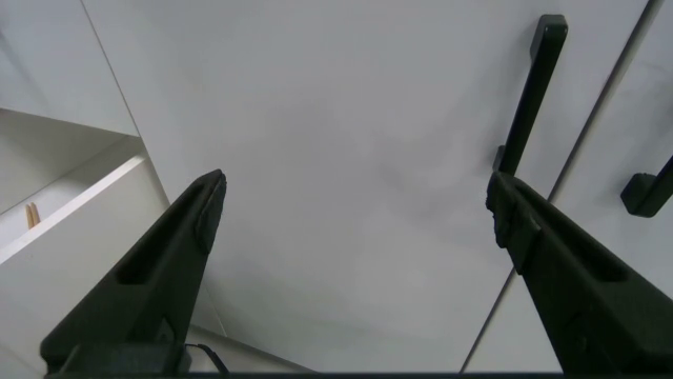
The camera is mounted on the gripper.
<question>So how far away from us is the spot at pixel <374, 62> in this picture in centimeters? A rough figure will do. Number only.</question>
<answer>23</answer>
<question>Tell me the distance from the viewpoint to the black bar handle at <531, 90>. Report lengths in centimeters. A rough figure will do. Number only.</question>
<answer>19</answer>
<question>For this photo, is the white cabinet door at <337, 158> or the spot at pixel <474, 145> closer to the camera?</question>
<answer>spot at pixel <474, 145></answer>
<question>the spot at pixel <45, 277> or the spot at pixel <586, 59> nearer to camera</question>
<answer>spot at pixel <586, 59></answer>
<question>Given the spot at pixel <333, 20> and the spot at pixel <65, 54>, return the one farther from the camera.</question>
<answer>spot at pixel <65, 54></answer>
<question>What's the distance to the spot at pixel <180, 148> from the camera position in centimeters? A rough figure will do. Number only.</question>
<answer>35</answer>
